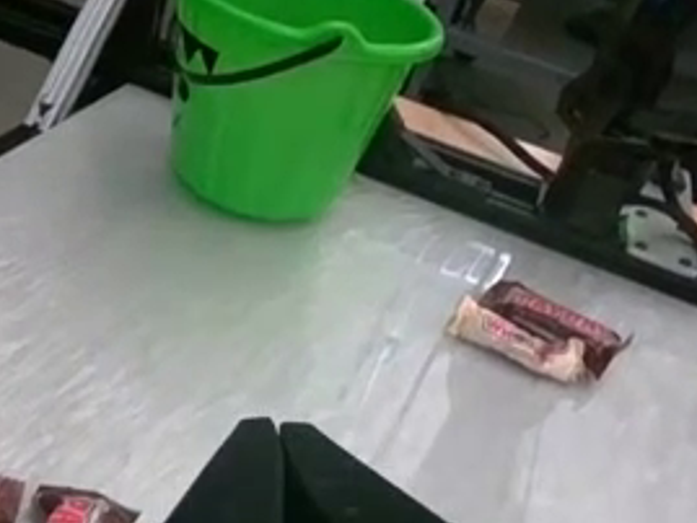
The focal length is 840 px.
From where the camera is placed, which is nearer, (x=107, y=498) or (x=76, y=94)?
(x=107, y=498)

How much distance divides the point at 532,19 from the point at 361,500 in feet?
10.12

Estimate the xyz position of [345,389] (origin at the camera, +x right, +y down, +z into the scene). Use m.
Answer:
(-0.003, 0.065, 0.429)

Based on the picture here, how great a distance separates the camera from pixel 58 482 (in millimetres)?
322

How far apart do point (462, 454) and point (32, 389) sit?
0.20m

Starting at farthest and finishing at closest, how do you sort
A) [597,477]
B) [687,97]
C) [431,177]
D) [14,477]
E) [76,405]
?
[431,177] > [687,97] > [597,477] > [76,405] > [14,477]

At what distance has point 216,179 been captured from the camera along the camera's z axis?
51.4cm

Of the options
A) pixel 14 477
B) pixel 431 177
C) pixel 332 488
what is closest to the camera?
pixel 332 488

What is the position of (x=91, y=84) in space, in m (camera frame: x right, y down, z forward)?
(-0.193, -0.134, 0.620)

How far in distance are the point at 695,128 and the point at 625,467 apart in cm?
25.0

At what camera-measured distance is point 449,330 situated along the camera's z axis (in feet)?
1.65

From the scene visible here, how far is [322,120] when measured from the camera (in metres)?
0.48

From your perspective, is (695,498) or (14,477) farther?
(695,498)

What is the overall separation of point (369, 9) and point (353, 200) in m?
0.12

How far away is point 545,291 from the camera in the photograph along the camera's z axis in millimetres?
573

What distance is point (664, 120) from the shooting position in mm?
584

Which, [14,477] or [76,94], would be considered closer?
[14,477]

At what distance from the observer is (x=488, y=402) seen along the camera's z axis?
17.94 inches

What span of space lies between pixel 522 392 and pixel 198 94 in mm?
245

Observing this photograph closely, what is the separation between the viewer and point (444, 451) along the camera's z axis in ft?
1.36

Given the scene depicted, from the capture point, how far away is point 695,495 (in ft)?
1.46

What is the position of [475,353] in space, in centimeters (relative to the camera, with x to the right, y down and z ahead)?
(6.8, 5.2, 49.2)

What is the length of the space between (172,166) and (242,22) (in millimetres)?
140
